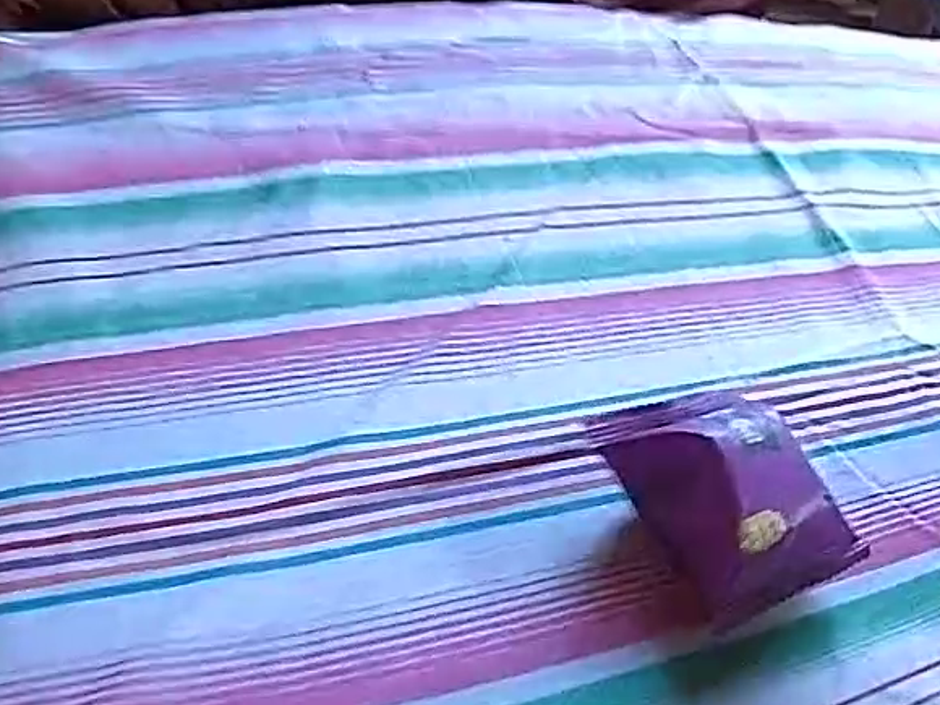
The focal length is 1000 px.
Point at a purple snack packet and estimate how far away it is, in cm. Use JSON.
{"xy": [718, 474], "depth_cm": 22.7}
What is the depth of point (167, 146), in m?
0.307
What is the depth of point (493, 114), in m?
0.344
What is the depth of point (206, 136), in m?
0.312
